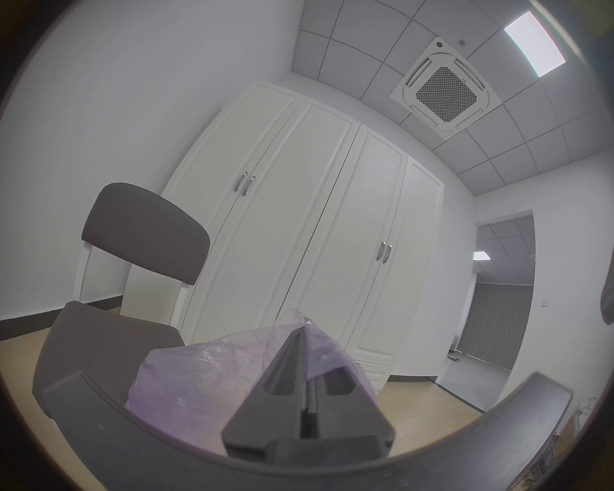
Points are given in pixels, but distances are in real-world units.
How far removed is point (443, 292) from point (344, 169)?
191.4 cm

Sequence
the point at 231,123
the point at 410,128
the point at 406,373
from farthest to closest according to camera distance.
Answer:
the point at 410,128, the point at 406,373, the point at 231,123

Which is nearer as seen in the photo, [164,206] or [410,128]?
[164,206]

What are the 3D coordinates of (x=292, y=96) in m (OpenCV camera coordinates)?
(-0.092, -0.959, 0.834)

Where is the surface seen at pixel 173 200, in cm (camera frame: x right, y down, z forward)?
(-65.3, -22.1, 66.1)

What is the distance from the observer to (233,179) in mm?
729

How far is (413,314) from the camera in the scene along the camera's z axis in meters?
0.86

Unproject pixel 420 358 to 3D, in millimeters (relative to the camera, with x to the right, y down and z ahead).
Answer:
(1353, 1345, 1488)

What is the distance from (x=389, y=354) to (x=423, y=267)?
568mm

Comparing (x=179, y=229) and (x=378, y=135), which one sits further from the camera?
(x=378, y=135)

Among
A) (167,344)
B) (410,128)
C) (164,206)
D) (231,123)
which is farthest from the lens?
(410,128)

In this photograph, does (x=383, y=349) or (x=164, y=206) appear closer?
(x=164, y=206)

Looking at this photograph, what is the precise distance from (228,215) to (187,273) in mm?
343

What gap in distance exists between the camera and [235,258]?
0.71 m

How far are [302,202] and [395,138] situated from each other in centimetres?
175.3

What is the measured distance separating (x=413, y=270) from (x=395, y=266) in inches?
5.64

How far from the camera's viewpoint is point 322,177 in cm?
81.7

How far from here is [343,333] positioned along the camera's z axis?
77.5cm

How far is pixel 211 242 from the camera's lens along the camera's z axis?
691mm

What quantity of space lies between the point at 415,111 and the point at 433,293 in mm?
2125

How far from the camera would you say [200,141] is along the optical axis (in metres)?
0.71

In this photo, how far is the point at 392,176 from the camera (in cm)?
90.9

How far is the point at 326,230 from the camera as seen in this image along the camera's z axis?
798mm
